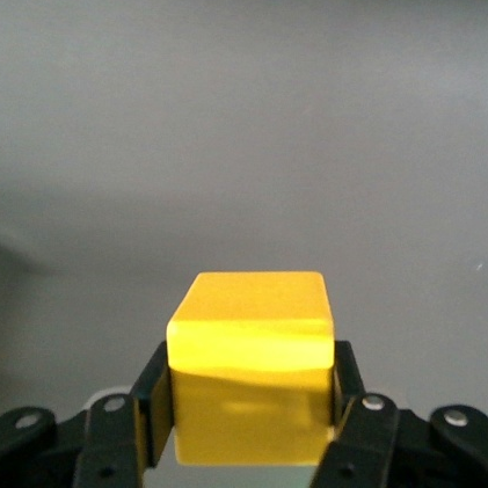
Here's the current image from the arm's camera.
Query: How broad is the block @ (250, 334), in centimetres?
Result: The block @ (250, 334) is approximately 4.7 cm in width.
